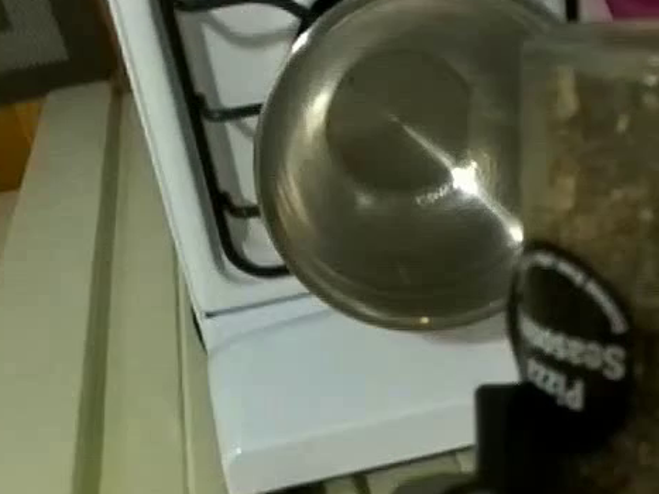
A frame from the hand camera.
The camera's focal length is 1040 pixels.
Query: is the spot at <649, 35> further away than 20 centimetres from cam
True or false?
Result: False.
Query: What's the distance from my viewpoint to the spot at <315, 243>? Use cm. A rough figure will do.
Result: Approx. 52 centimetres.
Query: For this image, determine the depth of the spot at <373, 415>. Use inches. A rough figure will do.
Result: Approx. 23 inches.
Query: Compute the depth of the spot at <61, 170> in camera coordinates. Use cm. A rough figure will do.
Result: Approx. 122 centimetres.
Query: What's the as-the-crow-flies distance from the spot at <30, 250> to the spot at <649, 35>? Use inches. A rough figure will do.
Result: Approx. 37 inches.
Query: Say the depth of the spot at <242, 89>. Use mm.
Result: Approx. 606 millimetres.
